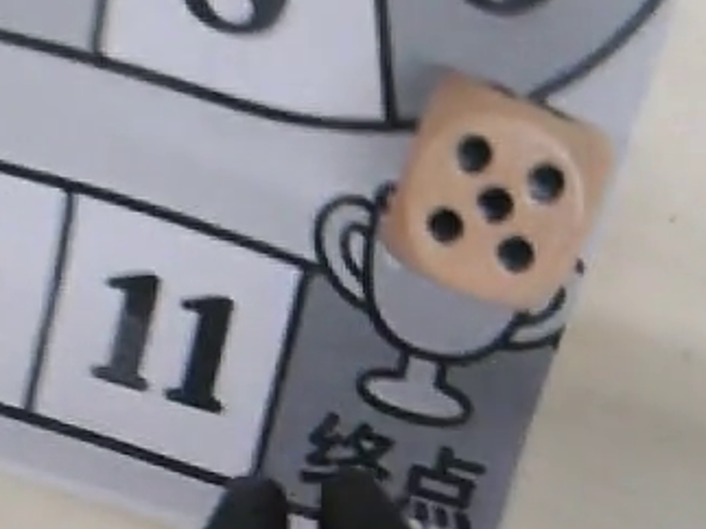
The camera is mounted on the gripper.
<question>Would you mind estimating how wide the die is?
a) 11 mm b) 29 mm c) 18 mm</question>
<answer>b)</answer>
